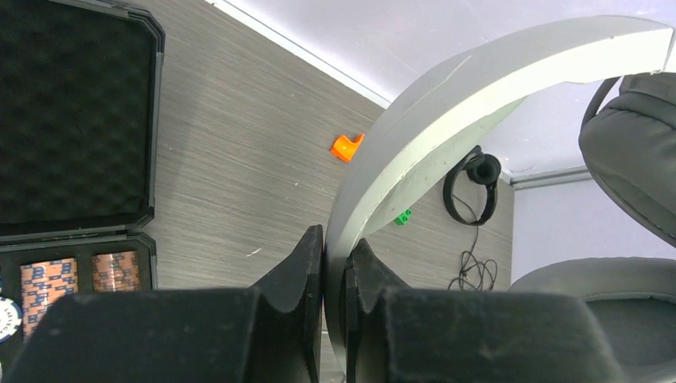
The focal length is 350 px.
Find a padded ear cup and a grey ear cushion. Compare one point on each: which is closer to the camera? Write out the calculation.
Padded ear cup: at (485, 173), depth ~ 77.8 cm
Grey ear cushion: at (627, 136), depth ~ 12.2 cm
Compare the depths: 12.2 < 77.8
Closer: grey ear cushion
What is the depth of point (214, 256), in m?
0.454
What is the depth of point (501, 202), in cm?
89.0
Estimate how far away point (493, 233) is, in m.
0.847
